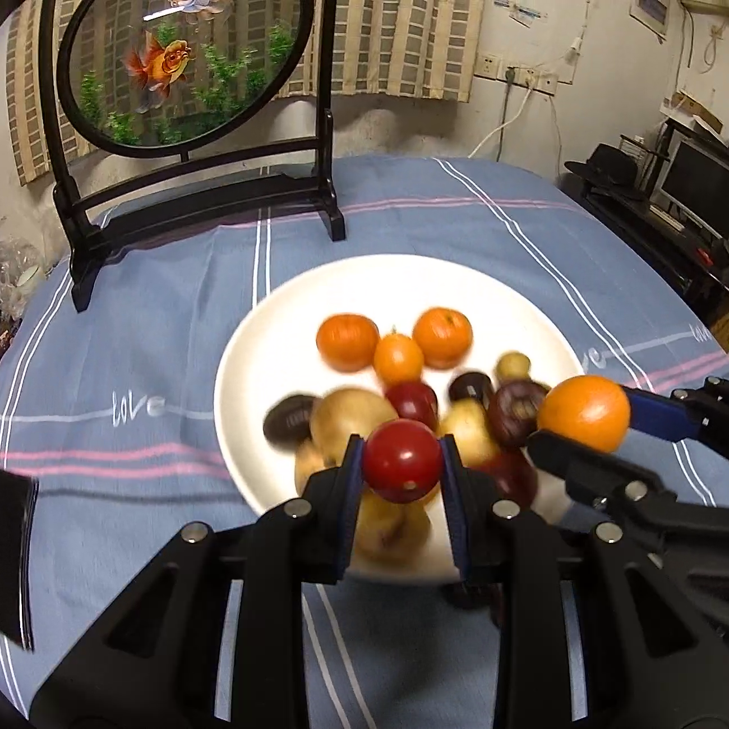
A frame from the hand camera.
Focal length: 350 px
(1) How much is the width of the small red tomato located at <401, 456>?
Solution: 0.025 m
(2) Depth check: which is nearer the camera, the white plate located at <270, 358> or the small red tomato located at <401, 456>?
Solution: the small red tomato
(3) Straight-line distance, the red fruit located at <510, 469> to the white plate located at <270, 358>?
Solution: 0.176 m
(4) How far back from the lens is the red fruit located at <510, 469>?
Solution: 0.167 m
